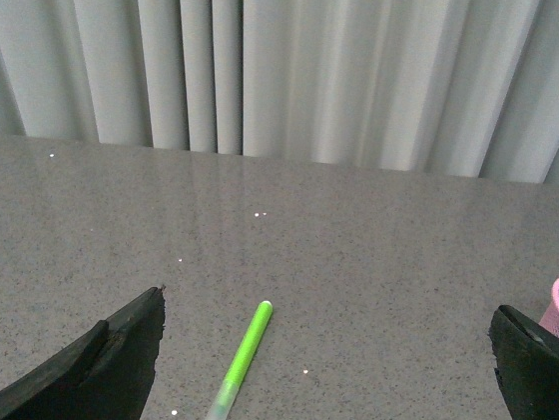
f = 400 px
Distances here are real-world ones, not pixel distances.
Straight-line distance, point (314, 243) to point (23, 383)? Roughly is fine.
0.46 metres.
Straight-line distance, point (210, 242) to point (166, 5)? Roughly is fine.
0.37 metres.
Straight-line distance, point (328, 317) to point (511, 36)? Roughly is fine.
0.50 metres.
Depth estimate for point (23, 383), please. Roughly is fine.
0.07 metres.
